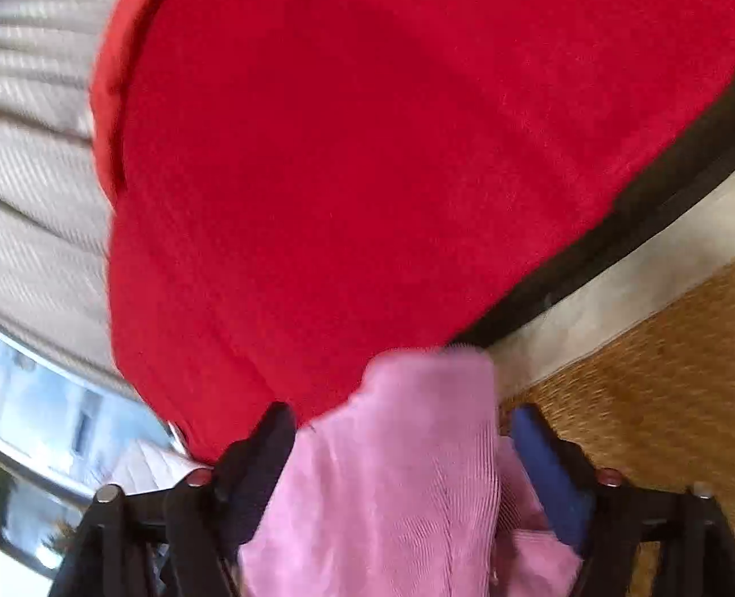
Guess how far the surface at (538, 299) is from the lens. (Unit: cm)
Answer: roughly 21.1 centimetres
Which of these two is further from the camera: the surface at (187, 381), the surface at (537, 123)?
Answer: the surface at (187, 381)
What distance separates the surface at (187, 381) from the surface at (538, 299) (cm)?
Answer: roughly 60.3 centimetres
